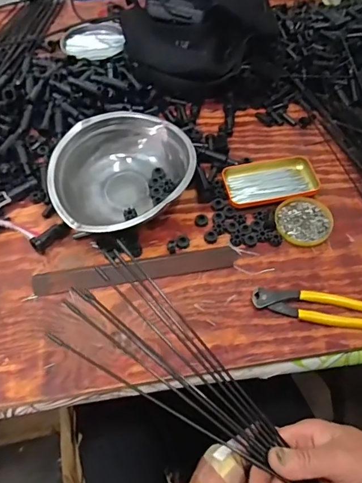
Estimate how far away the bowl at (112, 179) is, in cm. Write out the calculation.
Edges: (47, 171), (195, 171)
Real size ≈ 21.2 cm
Size in the image = 195 - 47 = 148 px
Focal length ≈ 430 px
Depth = focal length * real size / size in the image = 430 * 21.2 / 148 = 61.6 cm
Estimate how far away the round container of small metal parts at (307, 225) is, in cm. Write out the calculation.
Edges: (274, 221), (333, 221)
Real size ≈ 8.7 cm
Size in the image = 333 - 274 = 59 px
Depth = focal length * real size / size in the image = 430 * 8.7 / 59 = 63.4 cm
